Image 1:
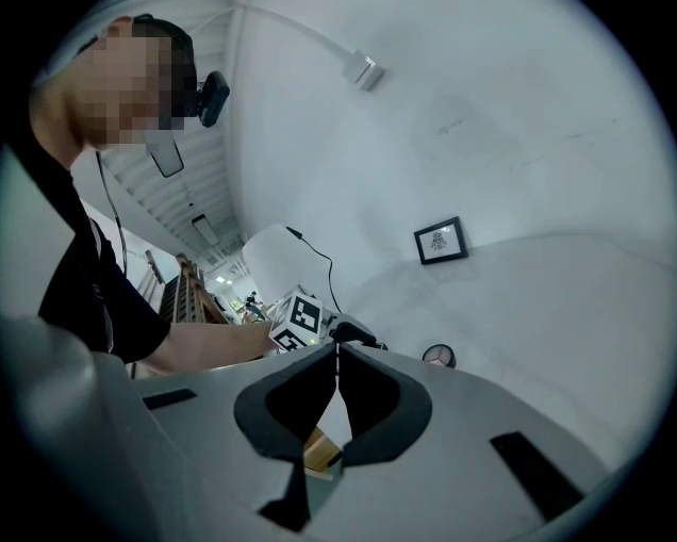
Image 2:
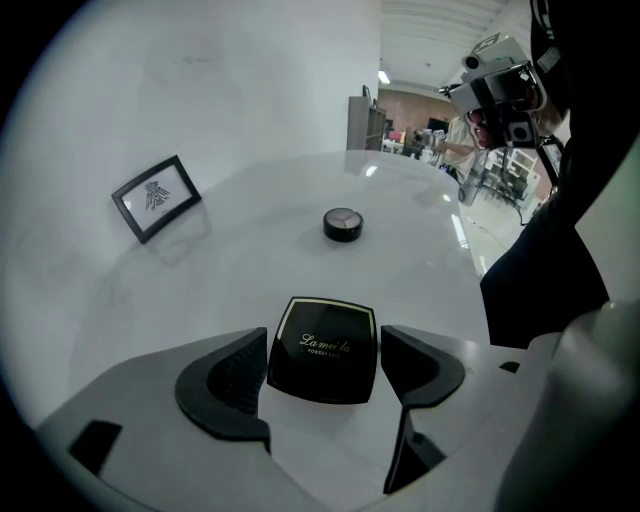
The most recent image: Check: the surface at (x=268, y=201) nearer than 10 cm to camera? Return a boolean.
False
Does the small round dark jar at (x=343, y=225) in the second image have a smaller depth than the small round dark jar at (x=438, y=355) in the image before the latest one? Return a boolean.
True
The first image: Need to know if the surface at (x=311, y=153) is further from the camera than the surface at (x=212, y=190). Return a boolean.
False
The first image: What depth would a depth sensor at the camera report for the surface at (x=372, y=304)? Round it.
Around 51 cm
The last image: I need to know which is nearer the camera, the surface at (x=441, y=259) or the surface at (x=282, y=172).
The surface at (x=441, y=259)
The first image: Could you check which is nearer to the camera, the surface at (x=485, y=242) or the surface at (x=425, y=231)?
The surface at (x=485, y=242)
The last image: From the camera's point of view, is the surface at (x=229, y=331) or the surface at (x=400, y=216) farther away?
The surface at (x=400, y=216)
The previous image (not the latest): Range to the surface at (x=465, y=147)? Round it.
Around 25 cm
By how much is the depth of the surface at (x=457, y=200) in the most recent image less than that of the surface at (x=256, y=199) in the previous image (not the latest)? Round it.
114 cm
